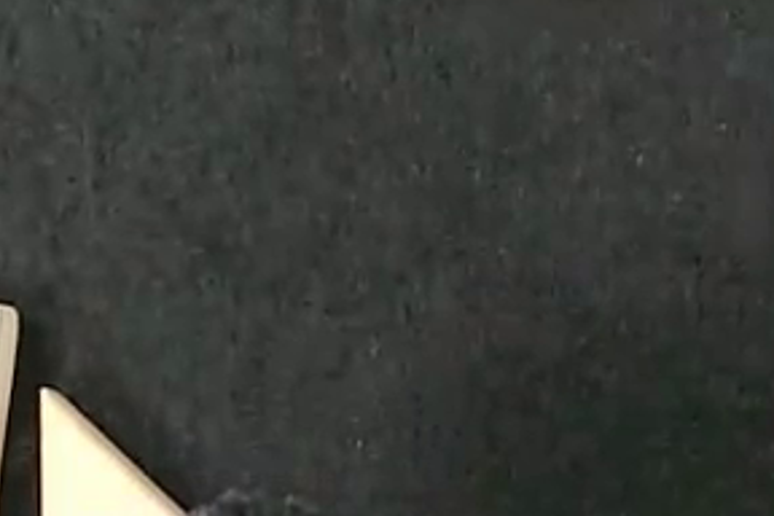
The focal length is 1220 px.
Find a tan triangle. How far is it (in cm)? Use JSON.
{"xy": [100, 506], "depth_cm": 15.5}
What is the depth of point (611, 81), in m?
0.163
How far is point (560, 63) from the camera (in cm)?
16.3
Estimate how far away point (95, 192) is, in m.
0.164
